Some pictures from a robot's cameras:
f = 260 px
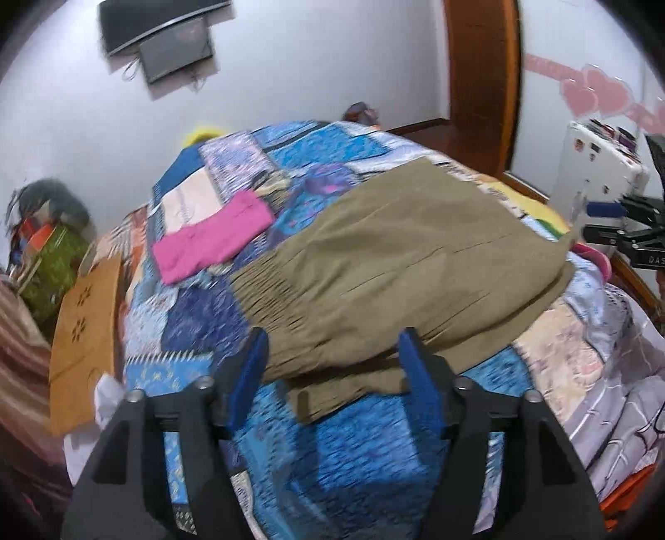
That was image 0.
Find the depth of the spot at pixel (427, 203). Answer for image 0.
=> 29.8 cm.
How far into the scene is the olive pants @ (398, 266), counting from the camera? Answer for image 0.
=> 20.6 cm.
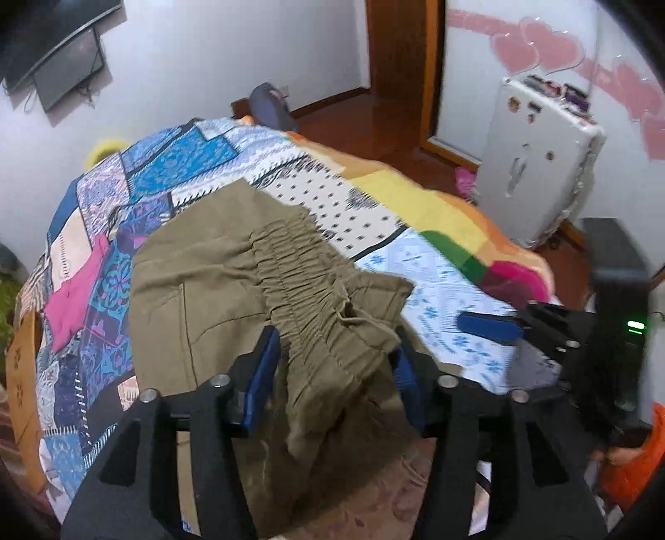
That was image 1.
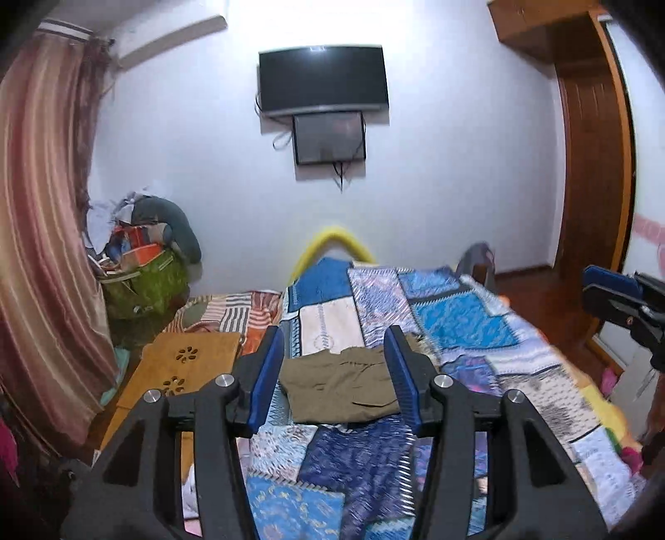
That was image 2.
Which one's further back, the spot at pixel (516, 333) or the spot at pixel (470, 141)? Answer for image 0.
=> The spot at pixel (470, 141).
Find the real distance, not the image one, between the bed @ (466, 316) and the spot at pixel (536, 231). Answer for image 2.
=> 185.6 cm.
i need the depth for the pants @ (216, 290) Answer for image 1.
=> 17.3 cm.
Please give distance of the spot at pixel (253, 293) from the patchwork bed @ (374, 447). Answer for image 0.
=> 17.0 cm.
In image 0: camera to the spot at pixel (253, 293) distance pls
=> 23.2 cm.
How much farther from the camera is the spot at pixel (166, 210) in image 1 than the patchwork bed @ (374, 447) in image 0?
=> 16.5 cm.
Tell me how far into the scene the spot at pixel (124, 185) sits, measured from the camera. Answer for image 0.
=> 107.9 cm.
